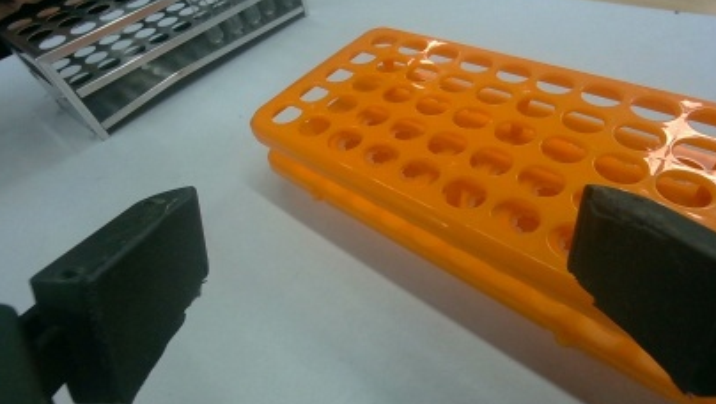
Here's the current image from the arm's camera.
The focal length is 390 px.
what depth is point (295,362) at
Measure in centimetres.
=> 17.2
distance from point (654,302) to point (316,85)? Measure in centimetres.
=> 20.3
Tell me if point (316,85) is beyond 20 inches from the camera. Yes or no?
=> no
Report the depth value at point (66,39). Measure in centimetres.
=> 27.6
